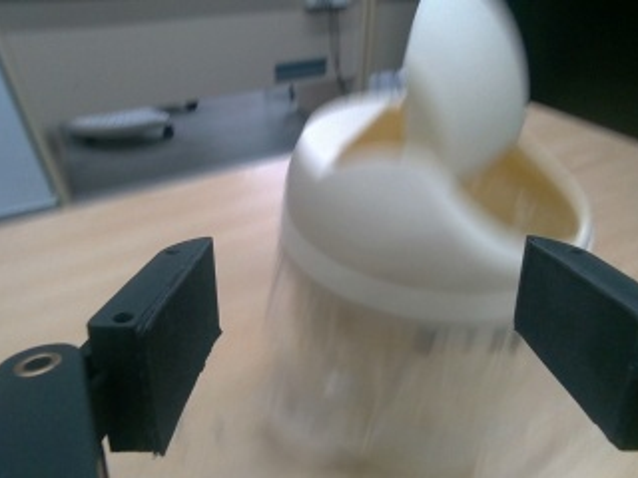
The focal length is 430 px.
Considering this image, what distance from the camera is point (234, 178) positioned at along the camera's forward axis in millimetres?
495

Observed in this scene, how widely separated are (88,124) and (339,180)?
1.921m

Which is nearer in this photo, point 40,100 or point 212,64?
point 40,100

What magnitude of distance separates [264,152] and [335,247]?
1746mm

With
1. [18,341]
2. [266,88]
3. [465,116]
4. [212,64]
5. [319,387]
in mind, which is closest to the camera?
[465,116]

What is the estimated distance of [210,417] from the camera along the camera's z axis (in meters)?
0.262

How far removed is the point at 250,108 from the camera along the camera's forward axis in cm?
223.8

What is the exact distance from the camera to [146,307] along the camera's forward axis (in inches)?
2.69

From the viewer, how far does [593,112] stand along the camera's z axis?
129.9cm

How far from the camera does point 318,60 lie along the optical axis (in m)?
1.577

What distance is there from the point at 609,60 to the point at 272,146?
123.8 centimetres

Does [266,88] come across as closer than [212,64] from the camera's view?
No

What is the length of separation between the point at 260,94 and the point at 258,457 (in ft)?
7.767

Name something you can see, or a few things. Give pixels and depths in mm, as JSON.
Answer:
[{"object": "bin", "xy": [419, 247], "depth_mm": 141}]

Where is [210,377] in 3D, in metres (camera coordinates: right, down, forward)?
(-0.071, 0.091, 0.284)

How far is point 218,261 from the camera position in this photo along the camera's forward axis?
37.8cm

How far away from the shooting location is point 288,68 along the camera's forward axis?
1.543 m

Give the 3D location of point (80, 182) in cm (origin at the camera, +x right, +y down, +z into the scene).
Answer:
(-88.6, -21.2, 161.1)
